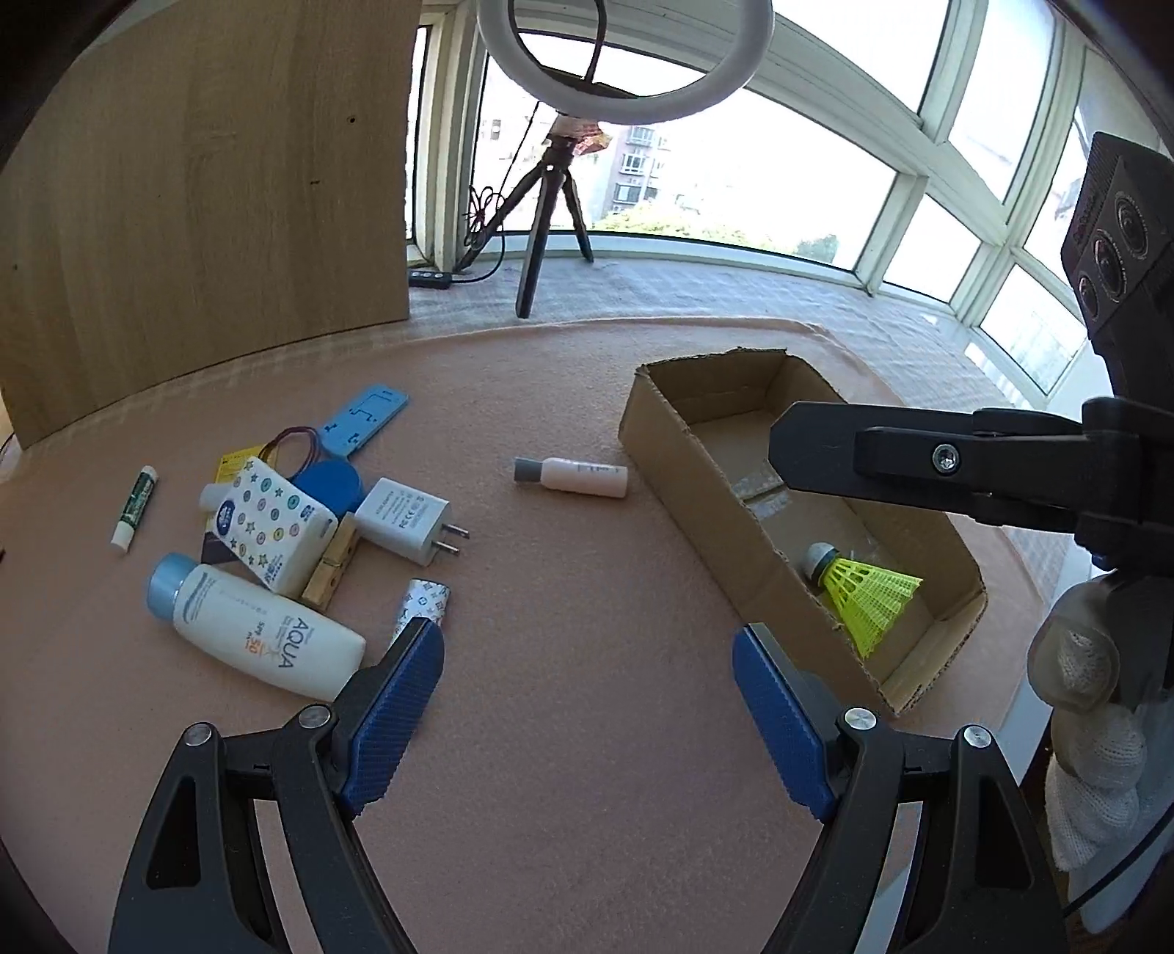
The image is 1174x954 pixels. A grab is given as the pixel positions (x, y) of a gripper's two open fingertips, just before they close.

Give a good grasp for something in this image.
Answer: [[570, 455], [573, 514]]

